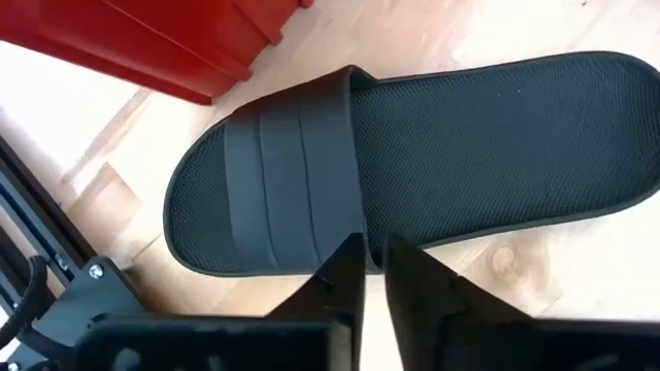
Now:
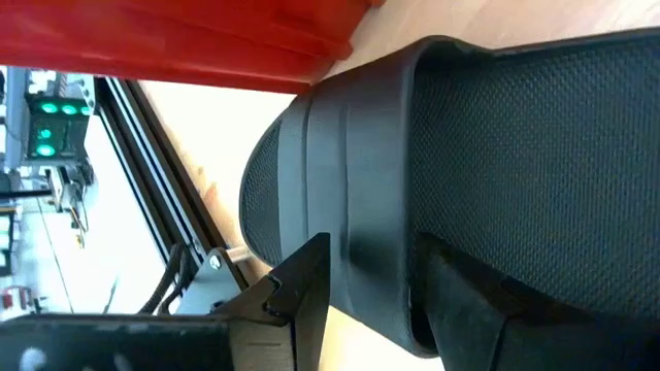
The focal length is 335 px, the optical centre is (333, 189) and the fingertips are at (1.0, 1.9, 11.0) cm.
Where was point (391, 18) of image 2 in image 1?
[284, 54]
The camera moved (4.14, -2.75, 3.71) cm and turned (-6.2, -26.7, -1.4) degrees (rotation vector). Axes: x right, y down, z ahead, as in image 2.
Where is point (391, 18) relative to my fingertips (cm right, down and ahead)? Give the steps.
Match in image 1: (284, 54)
Lens distortion: small
Without the rotation = (284, 54) rotated by (6.2, 26.7, 1.4) degrees = (450, 2)
Parallax in x = 450 - 391 = 59 px
Pixels from centre = 450 - 333 = 117 px
Depth = (focal length × move right - pixels from centre × move ahead) / parallax = (335 × 4.14 - 117 × 3.71) / 59 = (1386.9 - 434.07) / 59 = 952.83 / 59 = 16.1 cm
Right of the camera = (x - centre x) × depth / focal length = (391 - 333) × 16.1 / 335 = 2.8 cm
Down from the camera = (y - centre y) × depth / focal length = (18 - 189) × 16.1 / 335 = -8.2 cm
Offset = (right, down, depth) - fingertips = (2.8, -8.2, 16.1) - (1.0, 1.9, 11.0) = (1.8, -10.1, 5.1) cm
If I closed now, would that point be between the fingertips? no
